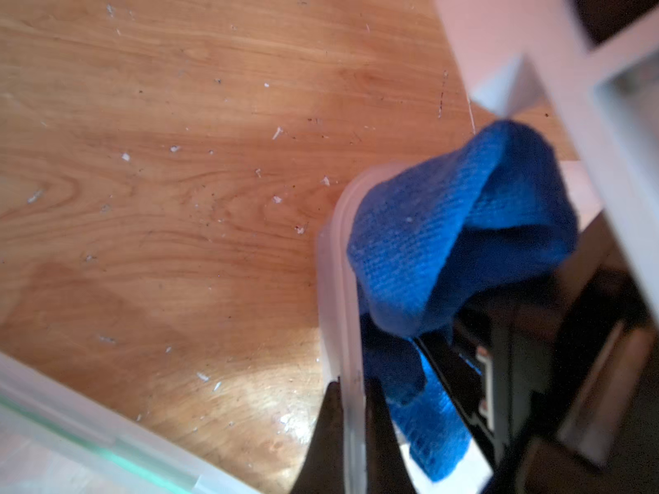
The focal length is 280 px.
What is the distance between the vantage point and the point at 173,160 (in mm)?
128

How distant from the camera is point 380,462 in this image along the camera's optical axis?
0.063m

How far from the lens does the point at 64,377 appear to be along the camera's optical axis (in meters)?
0.116

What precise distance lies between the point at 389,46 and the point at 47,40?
0.514ft

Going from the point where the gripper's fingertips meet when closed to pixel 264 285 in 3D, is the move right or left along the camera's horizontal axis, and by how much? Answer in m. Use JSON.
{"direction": "left", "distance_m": 0.039}

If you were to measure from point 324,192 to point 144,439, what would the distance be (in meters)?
0.125

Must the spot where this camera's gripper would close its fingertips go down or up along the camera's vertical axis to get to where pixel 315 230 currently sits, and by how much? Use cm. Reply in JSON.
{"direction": "up", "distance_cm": 5.6}

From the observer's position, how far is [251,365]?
13.2 cm

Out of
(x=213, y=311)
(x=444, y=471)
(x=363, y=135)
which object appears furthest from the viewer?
(x=363, y=135)

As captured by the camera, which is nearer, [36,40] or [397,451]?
[397,451]

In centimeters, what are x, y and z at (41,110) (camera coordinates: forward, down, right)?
(11.8, -5.0, -11.2)

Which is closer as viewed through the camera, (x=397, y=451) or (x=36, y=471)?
(x=397, y=451)

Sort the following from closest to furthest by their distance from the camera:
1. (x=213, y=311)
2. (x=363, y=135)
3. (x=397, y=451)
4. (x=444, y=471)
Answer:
1. (x=397, y=451)
2. (x=444, y=471)
3. (x=213, y=311)
4. (x=363, y=135)

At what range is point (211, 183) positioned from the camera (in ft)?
0.432

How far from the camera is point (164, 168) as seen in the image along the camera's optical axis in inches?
5.01

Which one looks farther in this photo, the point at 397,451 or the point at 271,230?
the point at 271,230

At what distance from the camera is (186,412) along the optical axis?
125 mm

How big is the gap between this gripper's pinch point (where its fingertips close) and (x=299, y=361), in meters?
0.047

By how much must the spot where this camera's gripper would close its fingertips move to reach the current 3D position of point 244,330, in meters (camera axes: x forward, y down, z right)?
(0.036, -0.012, -0.048)

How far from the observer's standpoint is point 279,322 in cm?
13.6

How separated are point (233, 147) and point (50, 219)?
0.240ft

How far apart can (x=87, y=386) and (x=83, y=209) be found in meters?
0.065

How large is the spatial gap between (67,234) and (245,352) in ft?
0.270

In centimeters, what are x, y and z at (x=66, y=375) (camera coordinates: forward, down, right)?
(11.6, 4.5, -9.9)

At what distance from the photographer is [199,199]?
130mm

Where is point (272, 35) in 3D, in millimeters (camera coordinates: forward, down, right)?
(141, -101, -29)
